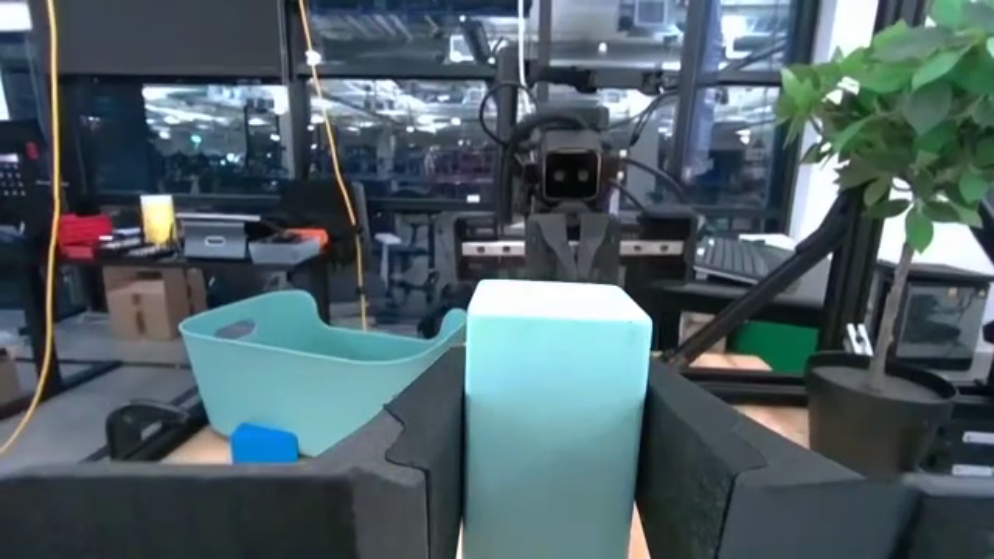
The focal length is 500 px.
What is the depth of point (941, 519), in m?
0.035
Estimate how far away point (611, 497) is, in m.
0.085
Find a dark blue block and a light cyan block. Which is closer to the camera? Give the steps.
Dark blue block: at (264, 444), depth ≈ 47.2 cm
Light cyan block: at (556, 334), depth ≈ 8.1 cm
Compare the depths: 8.1 < 47.2
Closer: light cyan block
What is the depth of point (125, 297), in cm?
306.3
